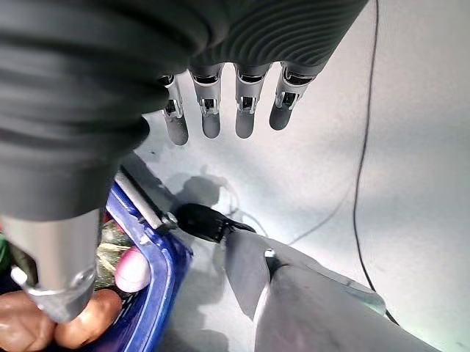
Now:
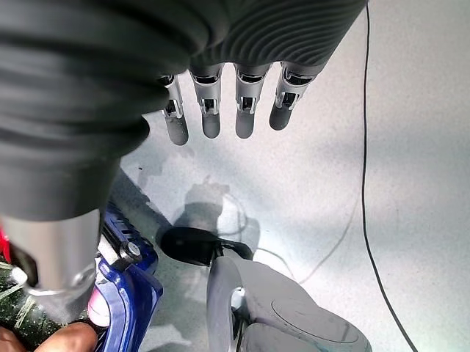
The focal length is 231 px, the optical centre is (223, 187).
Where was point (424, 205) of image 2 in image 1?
[421, 194]
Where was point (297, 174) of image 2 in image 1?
[302, 161]
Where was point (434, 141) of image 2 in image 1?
[434, 134]
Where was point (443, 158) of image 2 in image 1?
[443, 149]
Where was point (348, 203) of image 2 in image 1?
[350, 191]
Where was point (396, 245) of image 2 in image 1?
[393, 231]
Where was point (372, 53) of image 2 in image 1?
[380, 45]
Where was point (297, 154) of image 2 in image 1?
[303, 142]
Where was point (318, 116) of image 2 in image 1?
[324, 106]
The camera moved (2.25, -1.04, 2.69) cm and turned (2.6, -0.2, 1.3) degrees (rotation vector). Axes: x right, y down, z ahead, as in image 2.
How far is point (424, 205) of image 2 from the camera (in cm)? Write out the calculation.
Match in image 1: (421, 194)
Lens distortion: small
Corrected for the turn = (421, 194) rotated by (-2.6, 0.2, -1.3) degrees = (423, 200)
Disparity in y = 200 − 205 = -5 px, too small to triangulate
Depth ≈ 55.4 cm
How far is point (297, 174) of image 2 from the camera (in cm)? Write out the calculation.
Match in image 1: (302, 161)
Lens distortion: small
Corrected for the turn = (302, 161) rotated by (-2.6, 0.2, -1.3) degrees = (302, 170)
Disparity in x = 302 − 297 = 5 px, too small to triangulate
Depth ≈ 55.9 cm
